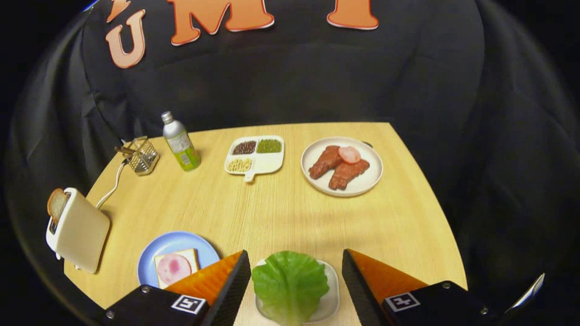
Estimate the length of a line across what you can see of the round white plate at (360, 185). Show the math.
Real span ≈ 20.8 cm
Opposite edges: (301, 166), (382, 166)
Apparent span = 382 − 301 = 81 px
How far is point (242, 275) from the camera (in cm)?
11.6
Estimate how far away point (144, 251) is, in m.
0.299
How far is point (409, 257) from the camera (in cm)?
30.2
